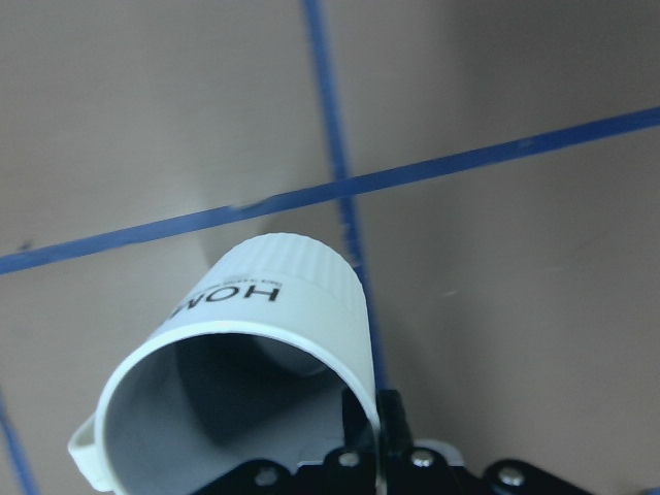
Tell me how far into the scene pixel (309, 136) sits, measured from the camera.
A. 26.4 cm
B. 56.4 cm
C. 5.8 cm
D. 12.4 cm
A
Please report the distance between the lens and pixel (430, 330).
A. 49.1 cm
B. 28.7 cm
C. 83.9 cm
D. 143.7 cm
B
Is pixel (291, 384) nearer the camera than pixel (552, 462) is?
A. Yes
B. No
A
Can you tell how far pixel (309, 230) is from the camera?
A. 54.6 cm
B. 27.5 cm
B
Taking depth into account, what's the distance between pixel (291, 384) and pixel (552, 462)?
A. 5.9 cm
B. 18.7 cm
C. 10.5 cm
B
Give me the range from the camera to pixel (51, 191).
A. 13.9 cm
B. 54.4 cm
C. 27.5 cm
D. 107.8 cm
C
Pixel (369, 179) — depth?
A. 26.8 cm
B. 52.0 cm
A
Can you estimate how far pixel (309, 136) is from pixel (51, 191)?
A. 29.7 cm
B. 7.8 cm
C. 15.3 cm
C
